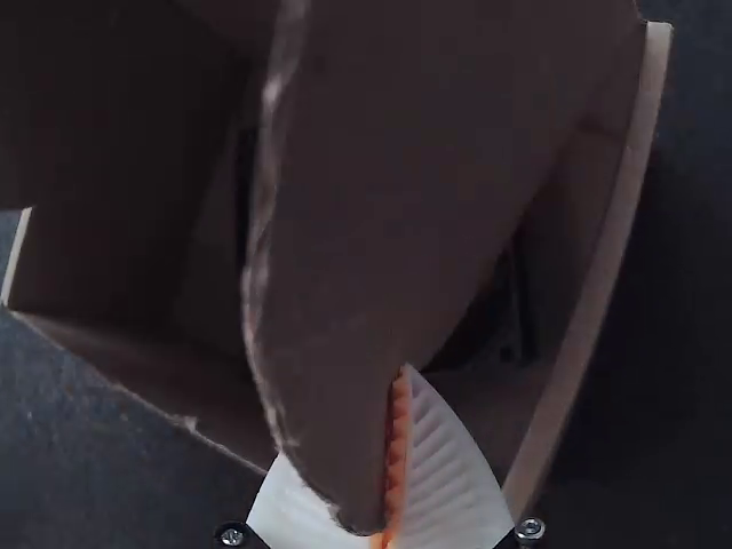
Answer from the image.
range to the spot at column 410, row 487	0.12 meters.
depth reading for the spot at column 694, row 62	0.20 meters.
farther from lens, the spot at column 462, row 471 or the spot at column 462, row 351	The spot at column 462, row 351.
